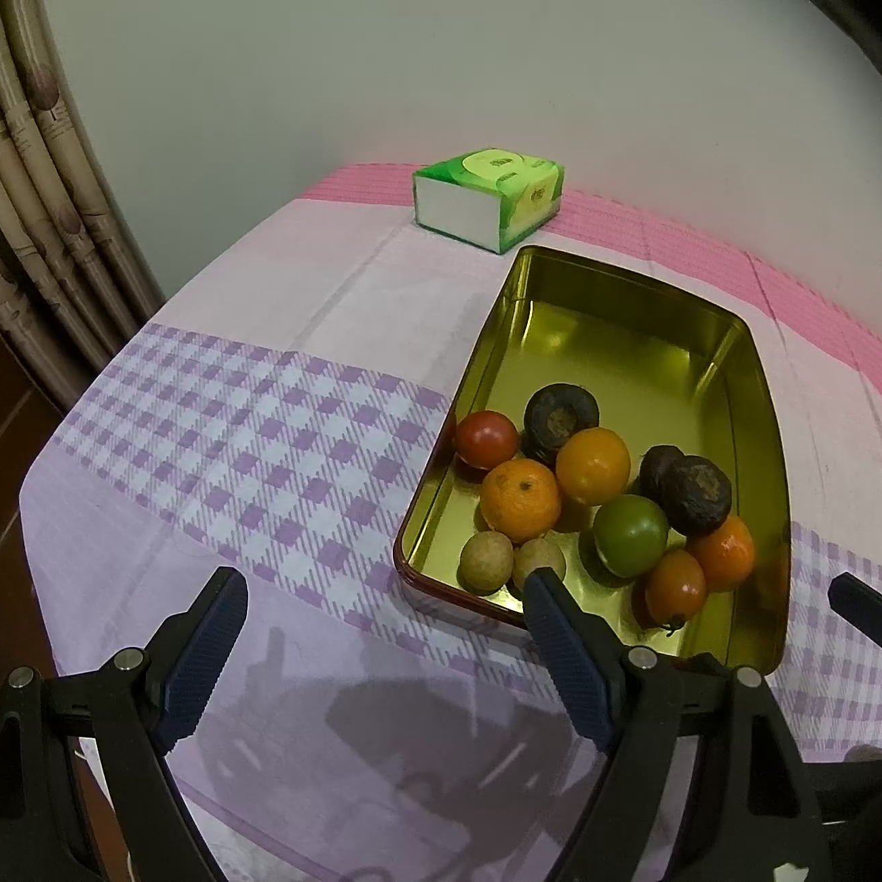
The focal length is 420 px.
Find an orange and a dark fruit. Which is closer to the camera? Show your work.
Orange: at (521, 501), depth ~ 17.2 cm
Dark fruit: at (694, 485), depth ~ 14.1 cm
Compare the depths: 14.1 < 17.2
Answer: dark fruit
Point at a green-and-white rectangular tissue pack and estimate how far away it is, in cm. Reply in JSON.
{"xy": [490, 197], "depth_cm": 28.6}
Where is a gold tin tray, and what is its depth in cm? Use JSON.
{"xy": [672, 368], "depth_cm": 23.8}
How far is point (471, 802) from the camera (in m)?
0.129
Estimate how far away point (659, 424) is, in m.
0.216
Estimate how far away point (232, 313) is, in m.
0.314
